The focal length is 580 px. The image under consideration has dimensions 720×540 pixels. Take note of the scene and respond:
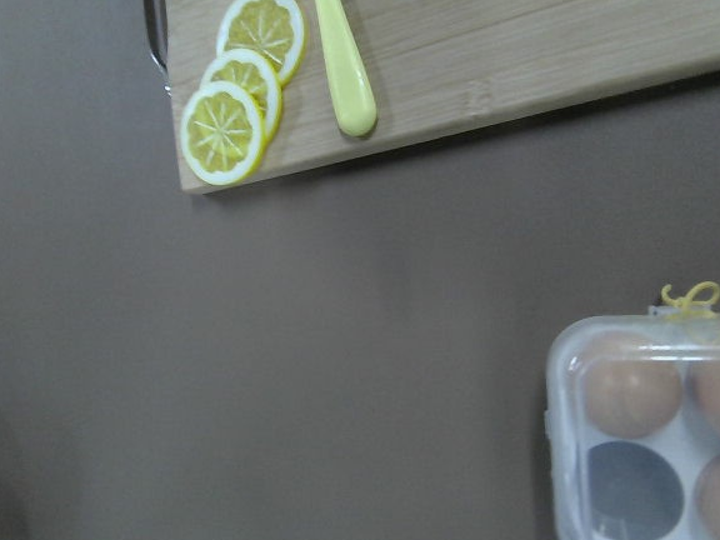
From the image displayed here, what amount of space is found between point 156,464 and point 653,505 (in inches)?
11.92

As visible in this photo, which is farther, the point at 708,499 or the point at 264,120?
the point at 264,120

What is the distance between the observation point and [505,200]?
28.6 centimetres

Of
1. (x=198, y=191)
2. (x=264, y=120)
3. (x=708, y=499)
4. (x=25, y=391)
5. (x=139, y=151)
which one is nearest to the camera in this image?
(x=708, y=499)

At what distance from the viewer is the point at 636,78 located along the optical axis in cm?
24.8

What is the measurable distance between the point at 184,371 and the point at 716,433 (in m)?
0.30

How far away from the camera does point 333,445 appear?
330 mm

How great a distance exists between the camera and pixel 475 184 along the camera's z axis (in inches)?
11.52

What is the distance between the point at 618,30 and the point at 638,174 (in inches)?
2.46

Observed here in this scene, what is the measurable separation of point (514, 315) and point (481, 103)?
0.10 meters

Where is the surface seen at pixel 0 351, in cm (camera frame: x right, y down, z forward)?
(-28.7, 6.6, 45.8)

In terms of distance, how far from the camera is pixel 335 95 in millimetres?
298

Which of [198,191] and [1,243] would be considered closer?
[198,191]

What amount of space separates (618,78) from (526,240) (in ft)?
0.27

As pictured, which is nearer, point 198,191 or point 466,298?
point 466,298

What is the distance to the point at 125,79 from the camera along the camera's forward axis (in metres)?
0.40

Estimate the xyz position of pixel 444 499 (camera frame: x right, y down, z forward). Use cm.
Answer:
(4.4, 12.0, 30.2)

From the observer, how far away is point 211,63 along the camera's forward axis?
331 millimetres

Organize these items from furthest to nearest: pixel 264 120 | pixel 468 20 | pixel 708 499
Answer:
pixel 264 120 > pixel 468 20 > pixel 708 499

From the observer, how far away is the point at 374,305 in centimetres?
31.7

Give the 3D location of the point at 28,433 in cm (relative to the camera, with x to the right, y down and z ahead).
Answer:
(-25.8, 12.7, 44.5)

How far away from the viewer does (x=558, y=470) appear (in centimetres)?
23.8

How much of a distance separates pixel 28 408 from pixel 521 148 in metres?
0.41
